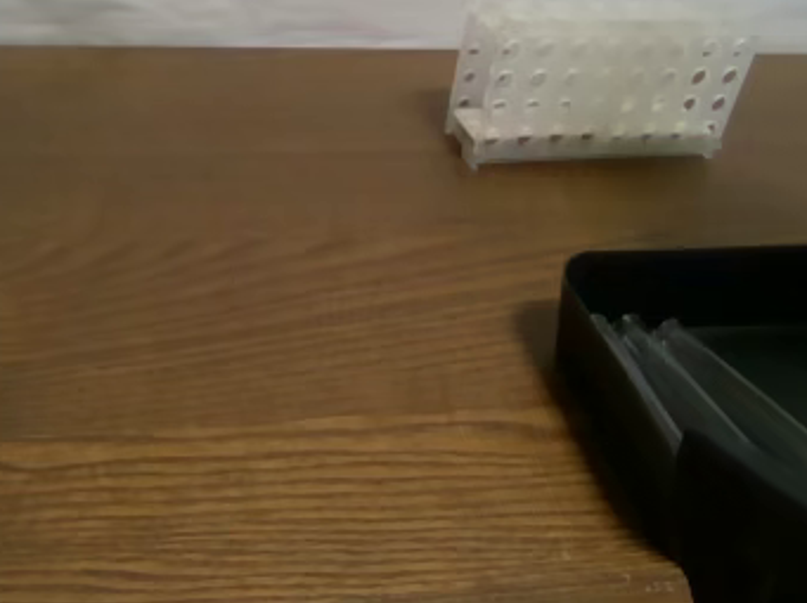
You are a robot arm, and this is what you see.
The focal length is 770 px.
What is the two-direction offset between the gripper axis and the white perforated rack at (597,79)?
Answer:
17.3 cm right, then 7.0 cm down
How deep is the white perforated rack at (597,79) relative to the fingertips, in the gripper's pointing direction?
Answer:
37.4 cm
